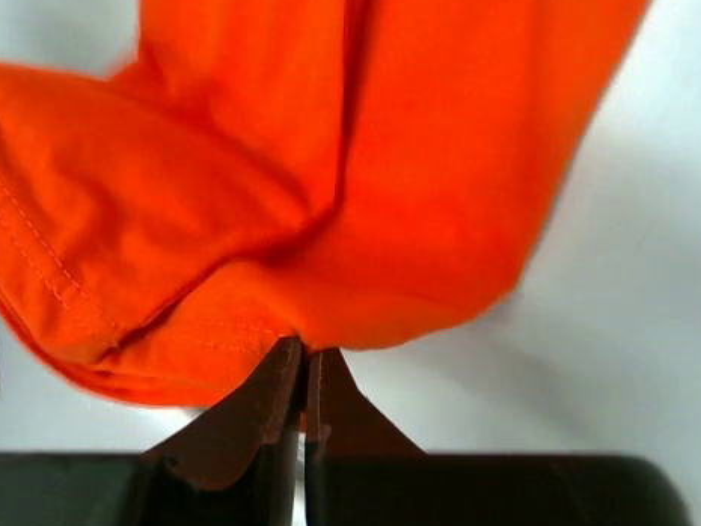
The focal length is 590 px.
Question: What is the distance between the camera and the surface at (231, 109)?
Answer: 9.9 inches

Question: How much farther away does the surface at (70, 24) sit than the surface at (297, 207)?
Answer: 2.5 inches

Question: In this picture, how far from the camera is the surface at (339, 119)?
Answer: 8.7 inches

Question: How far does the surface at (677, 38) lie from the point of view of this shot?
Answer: 6.8 inches

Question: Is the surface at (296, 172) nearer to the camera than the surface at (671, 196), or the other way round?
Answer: the surface at (671, 196)

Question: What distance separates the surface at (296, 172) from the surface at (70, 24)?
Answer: 6.2 inches

